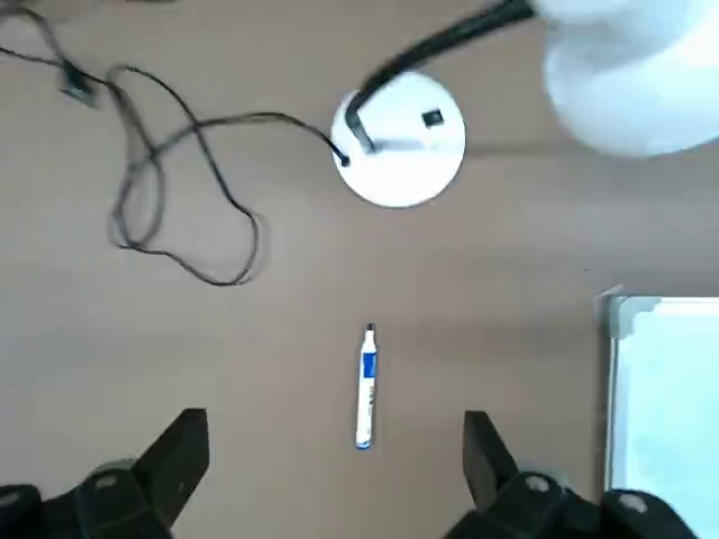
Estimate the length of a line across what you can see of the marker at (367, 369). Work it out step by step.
Actual span ≈ 13.8 cm
Edge pixels: (363, 449), (370, 324)
Apparent span = √((370 − 363)² + (449 − 324)²) = 125 px
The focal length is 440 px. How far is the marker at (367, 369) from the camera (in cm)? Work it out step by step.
Depth = focal length × actual span / apparent span = 440 × 13.8 / 125 = 48.6 cm
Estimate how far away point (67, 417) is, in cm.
49.6
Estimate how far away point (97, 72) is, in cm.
47.4
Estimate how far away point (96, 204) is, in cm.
48.2
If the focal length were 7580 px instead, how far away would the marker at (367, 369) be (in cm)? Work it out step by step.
Depth = focal length × actual span / apparent span = 7580 × 13.8 / 125 = 836.8 cm
